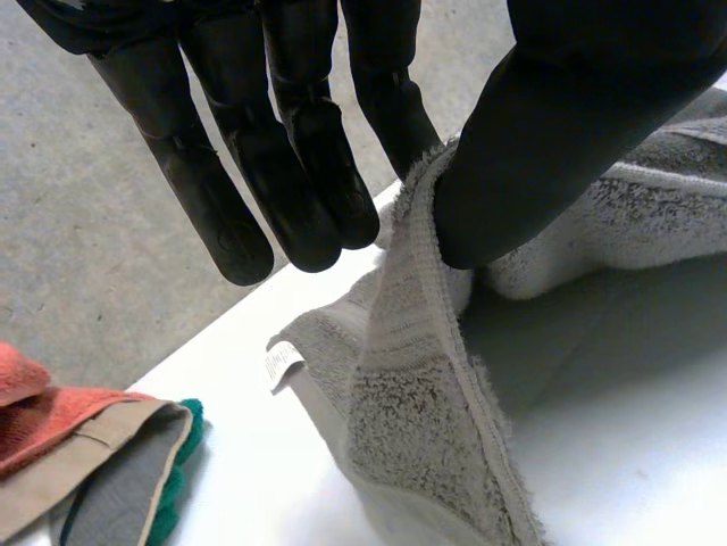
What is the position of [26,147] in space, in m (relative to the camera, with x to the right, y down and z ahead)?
(-0.412, -0.158, 0.538)

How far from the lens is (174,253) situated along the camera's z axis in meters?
0.64

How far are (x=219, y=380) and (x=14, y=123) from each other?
40.4cm

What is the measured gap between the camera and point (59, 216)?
0.56 metres

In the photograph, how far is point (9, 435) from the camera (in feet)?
0.89

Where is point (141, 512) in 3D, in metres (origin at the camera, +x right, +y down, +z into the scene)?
(-0.130, 0.137, 0.257)

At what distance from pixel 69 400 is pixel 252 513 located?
0.499 feet

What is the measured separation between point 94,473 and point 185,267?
40.9 centimetres

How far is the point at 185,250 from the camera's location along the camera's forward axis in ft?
2.11

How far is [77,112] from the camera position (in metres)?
0.56

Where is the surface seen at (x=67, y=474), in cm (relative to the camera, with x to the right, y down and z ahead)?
(-17.2, 11.5, 25.6)

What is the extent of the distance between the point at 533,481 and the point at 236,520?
0.584ft

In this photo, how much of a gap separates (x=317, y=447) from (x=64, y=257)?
18.13 inches

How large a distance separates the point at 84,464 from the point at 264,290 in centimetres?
42.1

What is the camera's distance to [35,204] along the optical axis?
0.55 meters

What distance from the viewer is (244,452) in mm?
330

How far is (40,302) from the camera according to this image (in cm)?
55.1

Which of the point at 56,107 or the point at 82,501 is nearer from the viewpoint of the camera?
the point at 82,501

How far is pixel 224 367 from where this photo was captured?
49.2 cm

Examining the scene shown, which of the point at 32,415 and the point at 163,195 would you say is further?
the point at 163,195

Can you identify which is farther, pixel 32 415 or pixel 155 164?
pixel 155 164
